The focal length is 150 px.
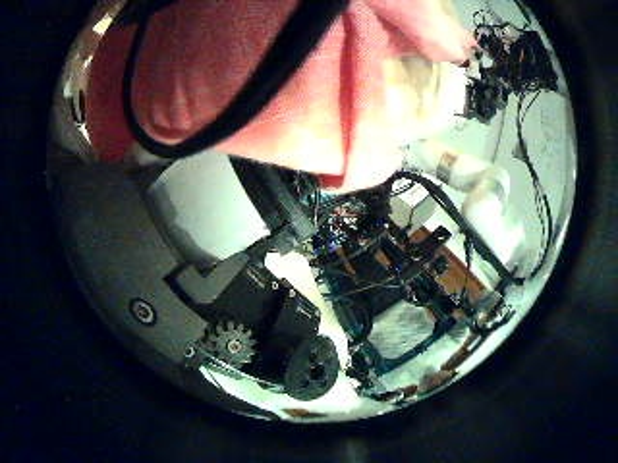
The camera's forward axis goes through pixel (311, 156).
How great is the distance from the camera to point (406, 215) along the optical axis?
988mm

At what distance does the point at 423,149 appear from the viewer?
347 millimetres

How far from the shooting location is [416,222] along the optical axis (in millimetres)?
1034

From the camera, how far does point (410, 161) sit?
39.3 cm

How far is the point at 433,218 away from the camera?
111.3 cm
